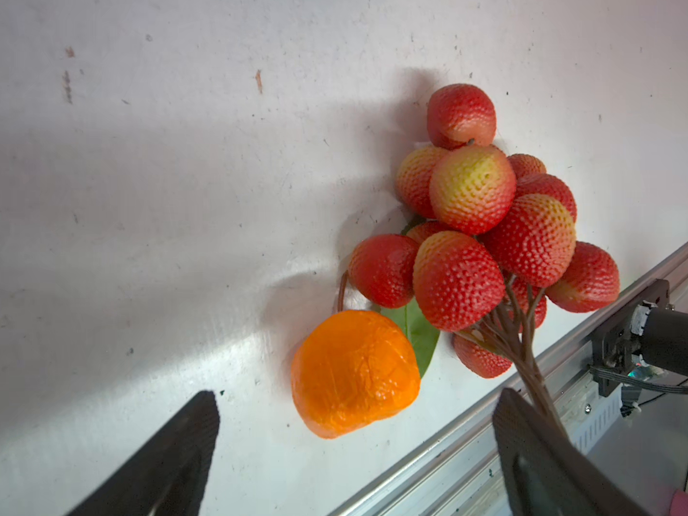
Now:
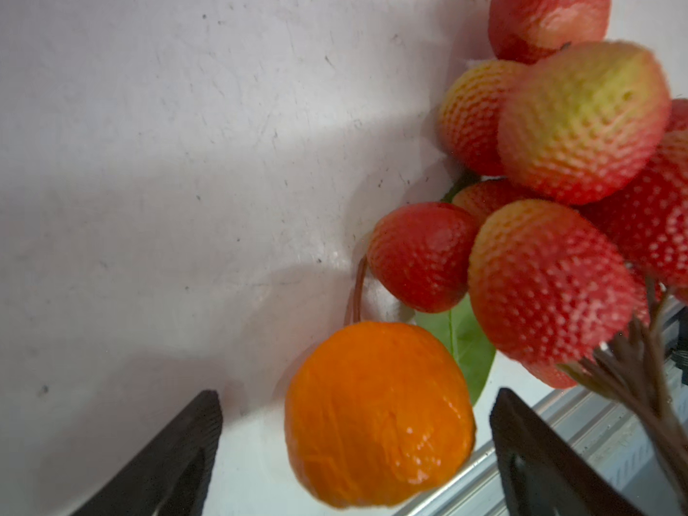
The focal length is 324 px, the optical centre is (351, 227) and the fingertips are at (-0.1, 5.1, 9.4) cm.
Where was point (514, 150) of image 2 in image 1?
[437, 201]
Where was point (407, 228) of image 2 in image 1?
[375, 249]
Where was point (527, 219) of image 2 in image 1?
[443, 241]
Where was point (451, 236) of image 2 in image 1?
[403, 254]
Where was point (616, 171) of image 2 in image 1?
[489, 215]
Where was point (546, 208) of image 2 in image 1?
[454, 235]
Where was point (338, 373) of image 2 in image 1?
[331, 337]
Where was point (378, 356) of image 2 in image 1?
[357, 327]
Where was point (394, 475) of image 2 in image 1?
[368, 394]
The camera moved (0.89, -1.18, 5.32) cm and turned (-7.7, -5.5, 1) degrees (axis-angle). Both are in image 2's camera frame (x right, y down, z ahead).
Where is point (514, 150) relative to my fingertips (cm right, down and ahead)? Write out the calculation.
Match in image 1: (437, 201)
Lens distortion: small
Corrected for the turn = (437, 201) rotated by (7.7, 5.5, -1) degrees = (473, 153)
Parallax in x = 473 - 514 = -41 px
Pixels from centre = 473 - 351 = 122 px
Depth = (focal length * move right - pixels from centre * move ahead) / parallax = (324 * 0.89 - 122 * 5.32) / (-41) = (288.36 - 649.04) / (-41) = -360.68 / (-41) = 8.8 cm
Right of the camera = (x - centre x) * depth / focal length = (514 - 351) * 8.8 / 324 = 4.4 cm
Down from the camera = (y - centre y) * depth / focal length = (150 - 227) * 8.8 / 324 = -2.1 cm
Offset = (right, down, depth) - fingertips = (4.4, -2.1, 8.8) - (-0.1, 5.1, 9.4) = (4.5, -7.2, -0.6) cm
Would the fingertips close on that exact spot? no
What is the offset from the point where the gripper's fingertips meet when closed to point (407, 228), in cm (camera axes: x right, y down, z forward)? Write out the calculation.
Match in image 1: (375, 249)
Lens distortion: small, but non-square pixels can throw off triangulation
Estimated depth ~ 10.1 cm
Right of the camera = (x - centre x) * depth / focal length = (407 - 351) * 10.1 / 324 = 1.7 cm
Down from the camera = (y - centre y) * depth / focal length = (228 - 227) * 10.1 / 324 = 0.0 cm
Offset = (right, down, depth) - fingertips = (1.7, 0.0, 10.1) - (-0.1, 5.1, 9.4) = (1.8, -5.1, 0.7) cm
Would the fingertips close on that exact spot? no
